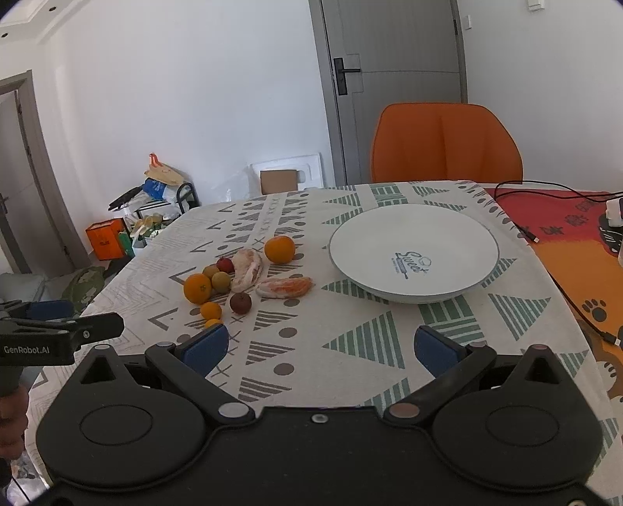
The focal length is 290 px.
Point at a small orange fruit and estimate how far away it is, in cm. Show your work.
Pixel: (280, 250)
Edges: (264, 251), (295, 248)
Size in the image = √((295 - 264)² + (251 - 248)²) = 31 px
Physical size ≈ 4.3 cm
Distance = focal length · physical size / size in the image = 290 · 4.3 / 31 = 40.2 cm
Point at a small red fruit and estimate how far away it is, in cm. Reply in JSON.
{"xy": [224, 264], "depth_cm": 39.0}
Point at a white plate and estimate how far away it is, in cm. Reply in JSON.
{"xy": [414, 253], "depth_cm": 36.8}
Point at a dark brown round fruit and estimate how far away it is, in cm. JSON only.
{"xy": [241, 303], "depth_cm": 32.0}
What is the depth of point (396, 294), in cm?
26.3
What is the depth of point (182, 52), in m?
1.375
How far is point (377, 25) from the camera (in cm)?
125.4
